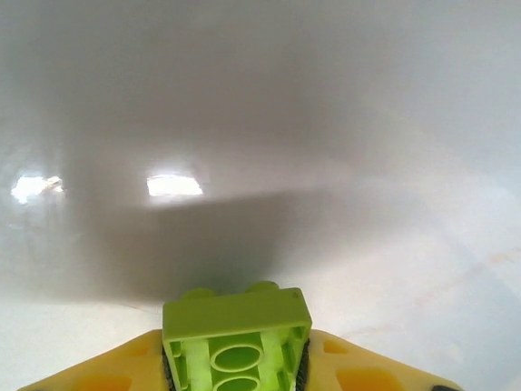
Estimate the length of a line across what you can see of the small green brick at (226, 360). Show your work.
True span: about 2.9 cm
Edge pixels: (171, 367), (301, 353)
Span in the image = sqrt((301 - 171)^2 + (367 - 353)^2) = 131 px
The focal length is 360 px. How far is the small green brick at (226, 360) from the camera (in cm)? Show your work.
Distance from the camera = focal length * true span / span in the image = 360 * 2.9 / 131 = 8.0 cm
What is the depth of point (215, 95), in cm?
6.7
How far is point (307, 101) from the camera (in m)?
0.071
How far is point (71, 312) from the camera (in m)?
0.095
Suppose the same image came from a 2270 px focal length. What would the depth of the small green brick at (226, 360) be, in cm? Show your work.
Distance from the camera = focal length * true span / span in the image = 2270 * 2.9 / 131 = 50.3 cm
